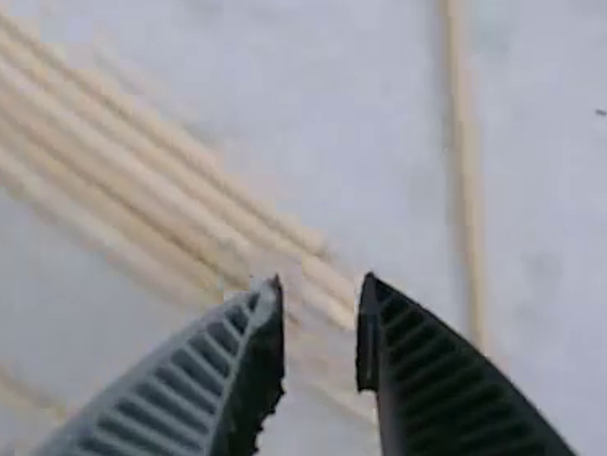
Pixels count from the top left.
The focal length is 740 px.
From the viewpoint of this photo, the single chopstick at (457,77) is 155 millimetres away.
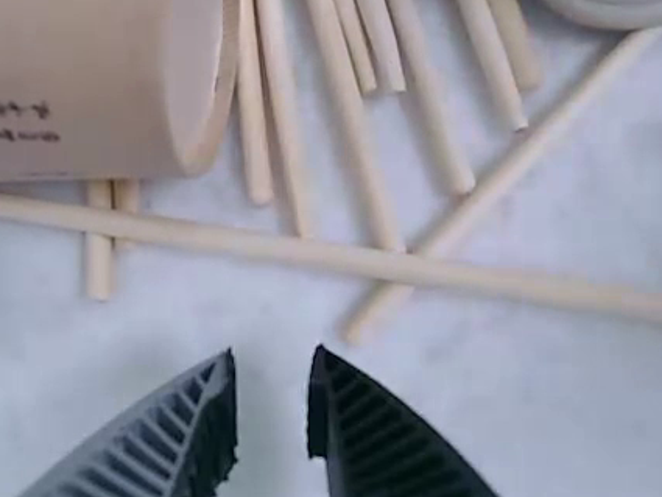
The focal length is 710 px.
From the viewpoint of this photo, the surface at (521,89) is 179 millimetres away.
